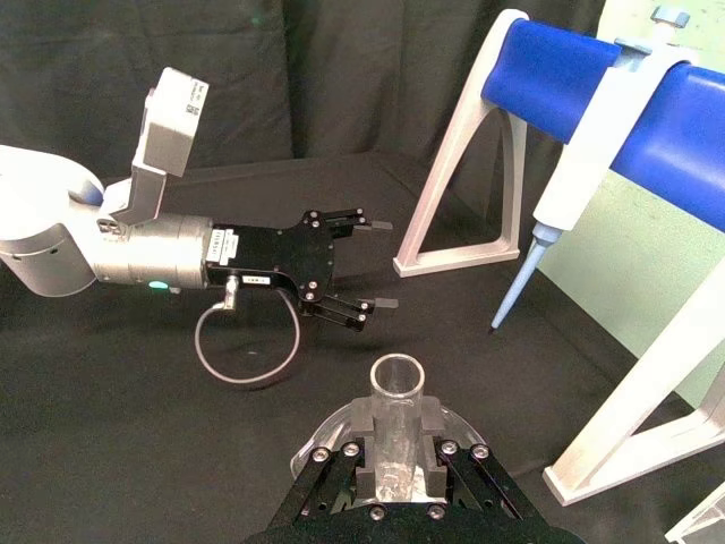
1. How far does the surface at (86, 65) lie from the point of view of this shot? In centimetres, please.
59.3
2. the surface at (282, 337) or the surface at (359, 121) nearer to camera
surface at (282, 337)
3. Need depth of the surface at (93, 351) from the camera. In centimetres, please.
40.5
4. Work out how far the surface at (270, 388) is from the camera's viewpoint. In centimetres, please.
38.7
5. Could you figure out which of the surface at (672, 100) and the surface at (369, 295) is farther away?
surface at (369, 295)
